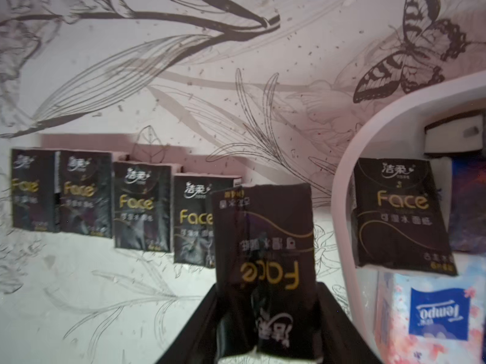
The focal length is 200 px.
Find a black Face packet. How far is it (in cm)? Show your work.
Pixel: (262, 216)
Opposite edges: (216, 275), (314, 271)
Span in the image = sqrt((314 - 216)^2 + (275 - 271)^2) = 98 px
Actual span ≈ 4.0 cm
Distance = focal length * actual span / span in the image = 200 * 4.0 / 98 = 8.2 cm
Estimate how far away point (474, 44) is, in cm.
13.9
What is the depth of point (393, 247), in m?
0.109
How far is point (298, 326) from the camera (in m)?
0.074
